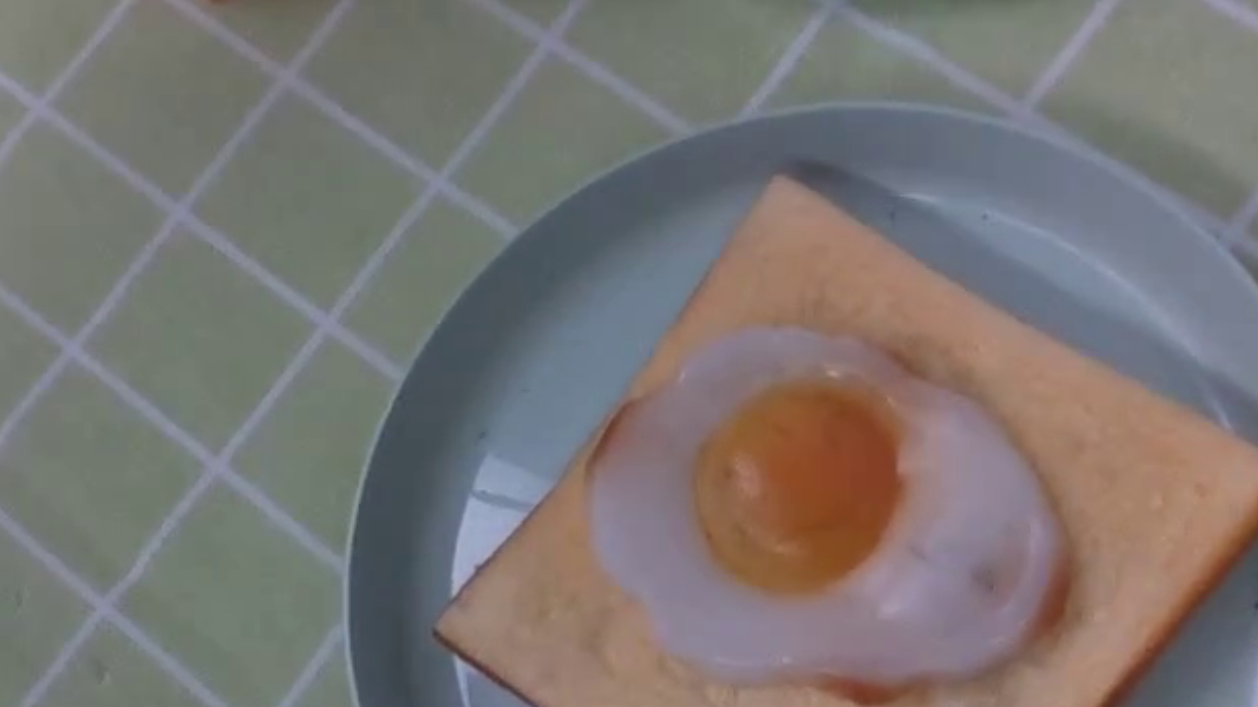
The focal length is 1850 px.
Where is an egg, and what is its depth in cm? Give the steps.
Position in the image: (822, 511)
Edges: (585, 485), (1062, 539)
Size in the image = sqrt((1062 - 585)^2 + (539 - 485)^2) = 480 px
True size ≈ 8.8 cm
Distance = focal length * true size / size in the image = 1850 * 8.8 / 480 = 33.9 cm
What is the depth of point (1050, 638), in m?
0.33
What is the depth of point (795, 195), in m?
0.37
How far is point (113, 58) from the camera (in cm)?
44.0
